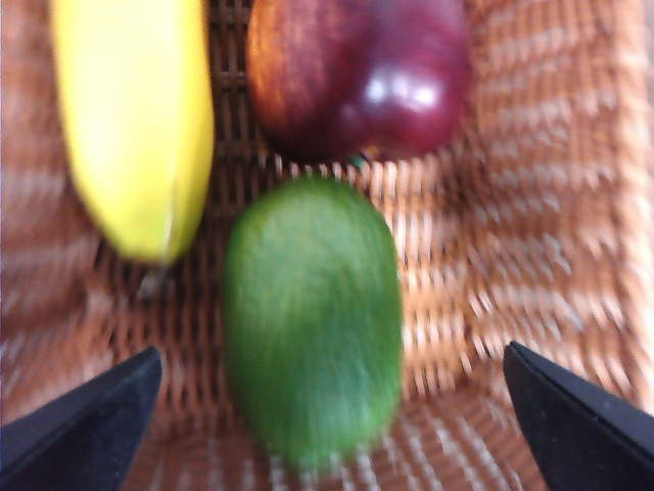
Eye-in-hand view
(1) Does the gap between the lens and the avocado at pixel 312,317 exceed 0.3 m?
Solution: no
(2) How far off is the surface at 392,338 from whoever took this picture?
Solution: I'd say 0.129 m.
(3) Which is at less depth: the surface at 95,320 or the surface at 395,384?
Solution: Closer: the surface at 395,384
